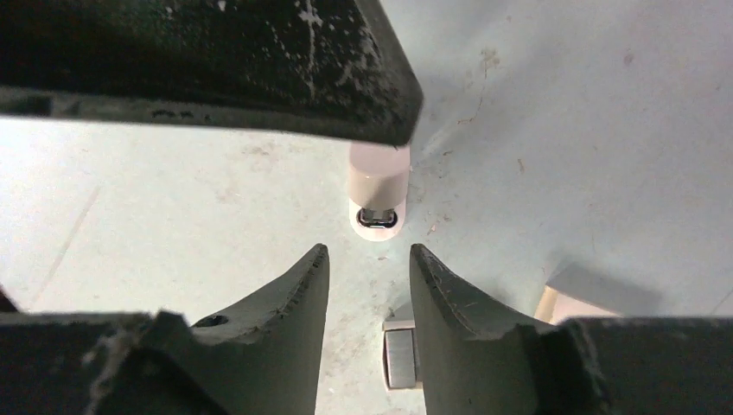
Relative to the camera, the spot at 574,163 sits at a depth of 19 centimeters.
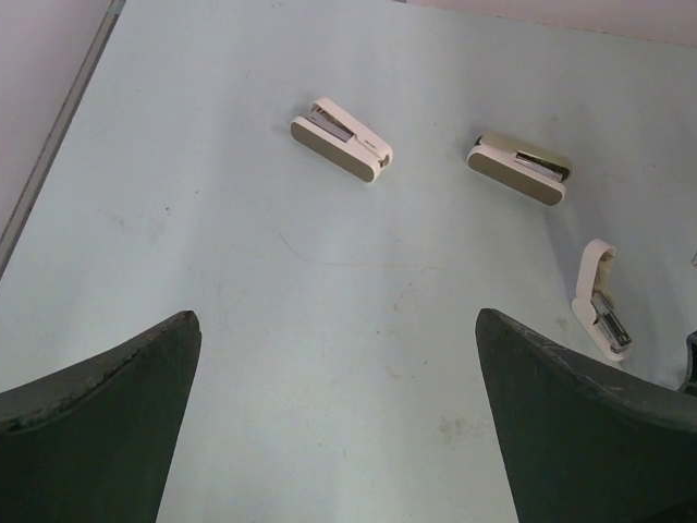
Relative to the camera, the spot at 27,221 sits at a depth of 42 centimeters.
